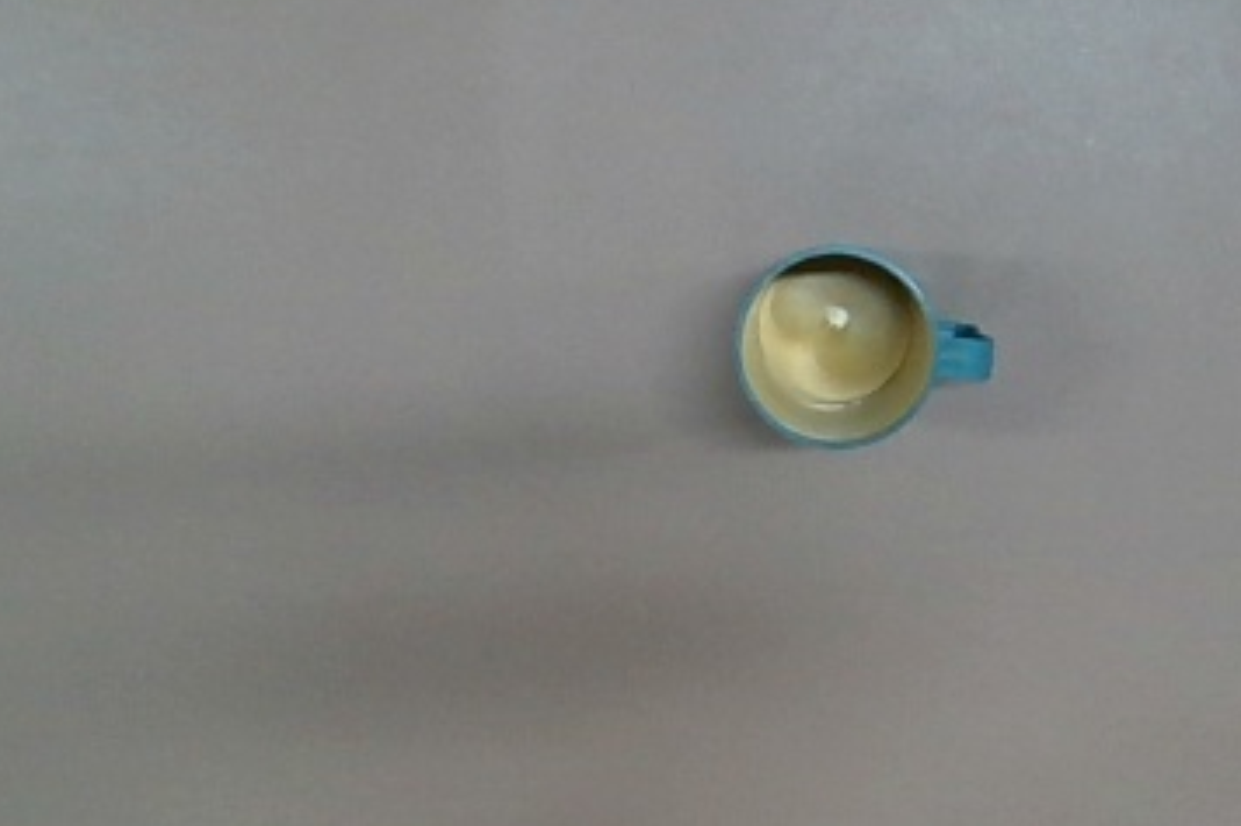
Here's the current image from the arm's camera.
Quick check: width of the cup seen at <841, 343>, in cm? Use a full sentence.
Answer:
From the image, the width of the cup seen at <841, 343> is estimated at 9 centimetres.
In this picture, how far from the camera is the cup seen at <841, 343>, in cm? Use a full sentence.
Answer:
Along the camera's viewing axis, the cup seen at <841, 343> is 63 centimetres out.
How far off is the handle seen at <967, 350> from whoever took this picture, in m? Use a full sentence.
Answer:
From where the picture was taken, the handle seen at <967, 350> is about 0.60 metres away.
